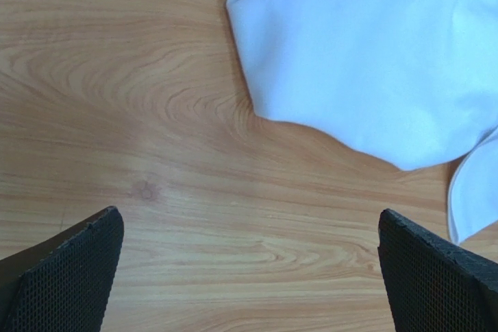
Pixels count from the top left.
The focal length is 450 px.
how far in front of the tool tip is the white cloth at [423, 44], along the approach To be level with the white cloth at [423, 44], the gripper must still advance 15.6cm.
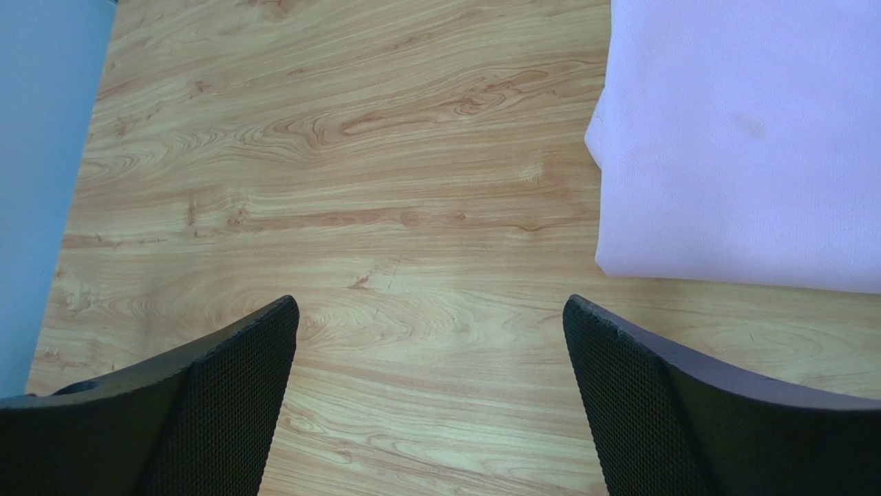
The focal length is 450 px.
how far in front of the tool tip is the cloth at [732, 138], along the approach To be level with the cloth at [732, 138], the gripper must still advance 8.8cm.
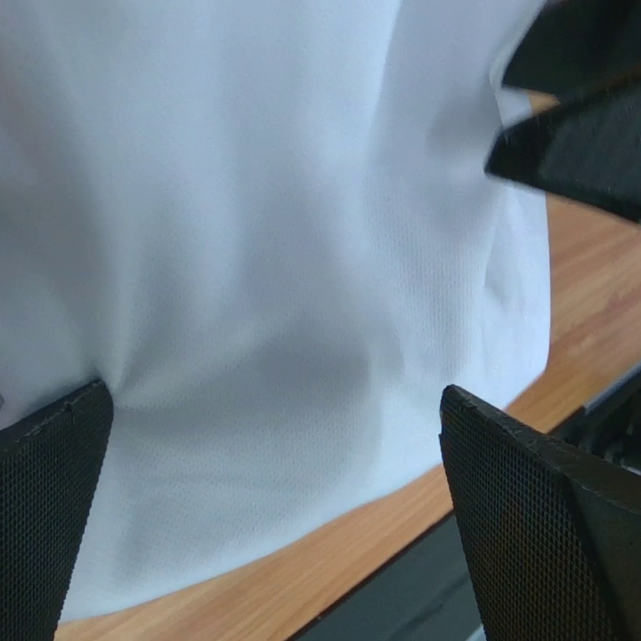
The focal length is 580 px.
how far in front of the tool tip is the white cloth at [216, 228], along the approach To be level with the white cloth at [216, 228], the gripper must still advance 3.1cm.
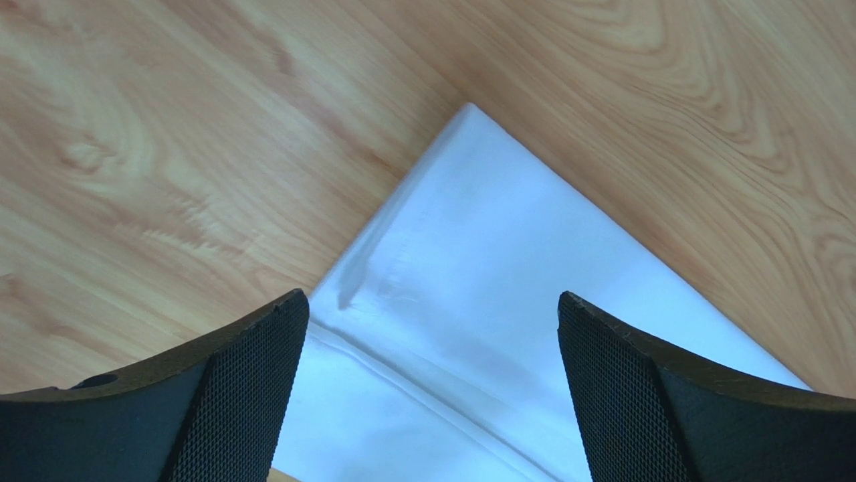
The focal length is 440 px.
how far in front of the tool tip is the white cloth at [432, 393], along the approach To be level with the white cloth at [432, 393], the gripper must still advance 1.5cm.
